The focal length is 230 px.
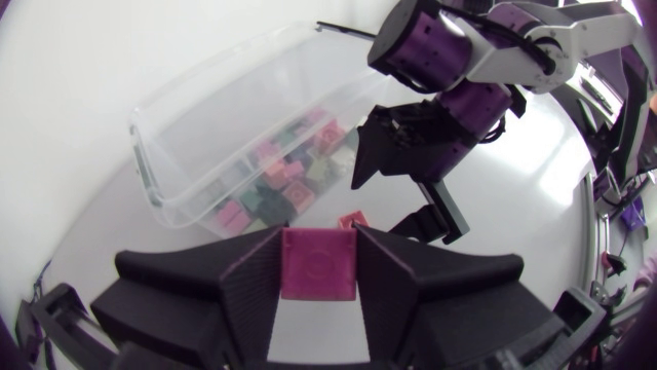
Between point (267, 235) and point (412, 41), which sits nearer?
point (267, 235)

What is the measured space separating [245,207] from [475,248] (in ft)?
0.955

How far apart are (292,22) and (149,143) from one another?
0.576 meters

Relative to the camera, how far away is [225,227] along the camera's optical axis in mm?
184

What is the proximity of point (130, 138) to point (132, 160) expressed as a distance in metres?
0.321

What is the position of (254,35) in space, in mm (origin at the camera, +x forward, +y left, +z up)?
(524, 170, 347)

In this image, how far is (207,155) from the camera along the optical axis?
12.16 inches

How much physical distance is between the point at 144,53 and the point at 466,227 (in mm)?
583

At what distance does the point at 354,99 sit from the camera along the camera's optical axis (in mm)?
194

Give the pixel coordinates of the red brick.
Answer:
(354, 219)

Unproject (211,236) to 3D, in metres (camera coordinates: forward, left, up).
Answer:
(0.291, 0.149, -0.097)

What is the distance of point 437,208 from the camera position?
0.606 ft

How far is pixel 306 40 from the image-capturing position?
313 millimetres

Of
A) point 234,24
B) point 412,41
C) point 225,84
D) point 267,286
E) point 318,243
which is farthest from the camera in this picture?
point 234,24

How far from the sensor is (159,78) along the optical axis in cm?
39.0

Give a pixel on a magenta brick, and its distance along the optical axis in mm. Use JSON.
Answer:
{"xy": [318, 265], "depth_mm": 90}

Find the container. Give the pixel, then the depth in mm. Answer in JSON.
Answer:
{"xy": [204, 134], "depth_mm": 288}

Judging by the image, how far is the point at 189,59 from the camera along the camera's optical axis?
42.4cm

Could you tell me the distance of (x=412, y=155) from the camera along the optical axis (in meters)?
0.164

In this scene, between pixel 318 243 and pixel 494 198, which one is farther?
pixel 494 198
